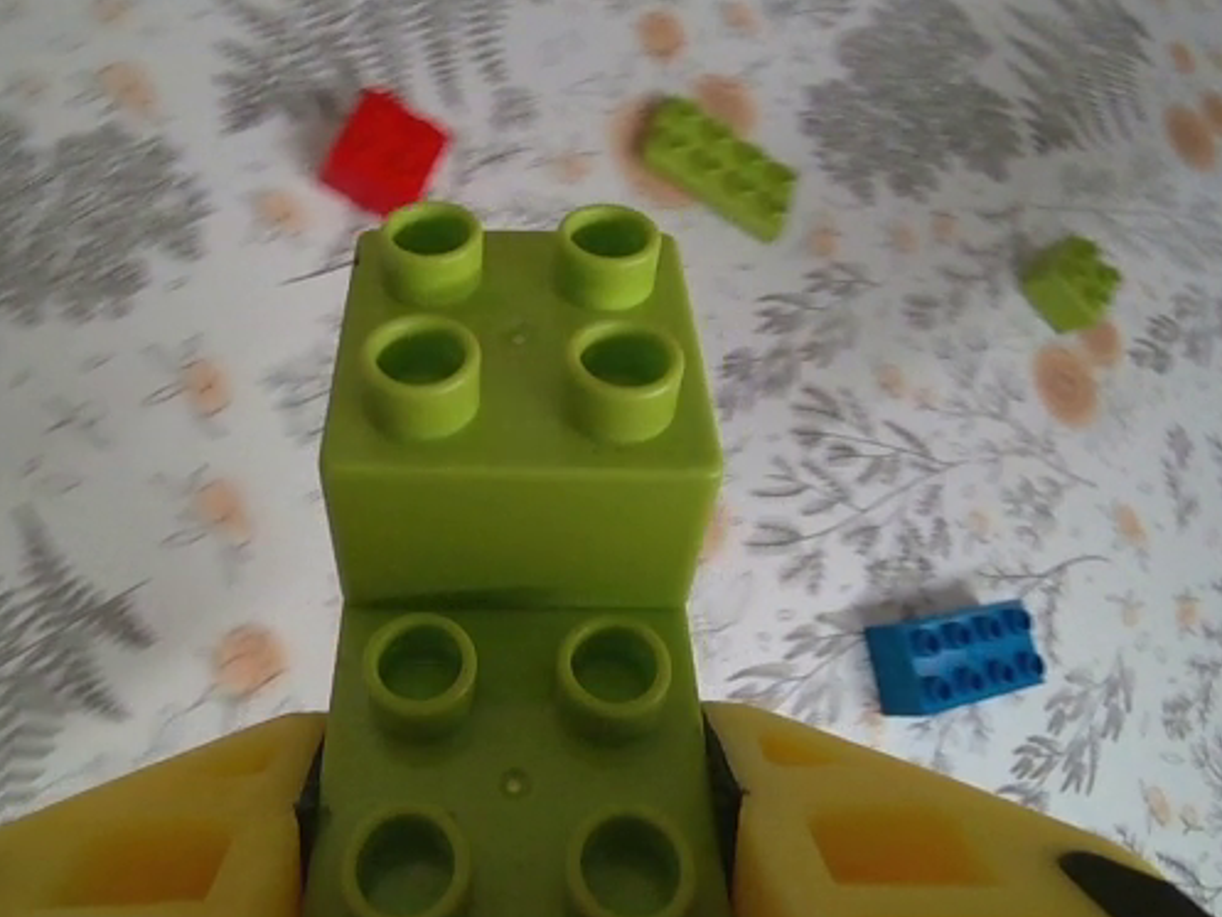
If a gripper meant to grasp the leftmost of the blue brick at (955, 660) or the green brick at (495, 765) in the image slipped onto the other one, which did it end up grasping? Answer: the blue brick
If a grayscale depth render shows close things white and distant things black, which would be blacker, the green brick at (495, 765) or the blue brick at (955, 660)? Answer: the blue brick
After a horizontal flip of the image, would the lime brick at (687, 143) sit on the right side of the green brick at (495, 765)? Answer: no
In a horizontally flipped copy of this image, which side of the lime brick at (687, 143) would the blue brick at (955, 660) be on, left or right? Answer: left
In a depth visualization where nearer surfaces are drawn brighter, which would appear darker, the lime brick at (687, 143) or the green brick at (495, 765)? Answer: the lime brick
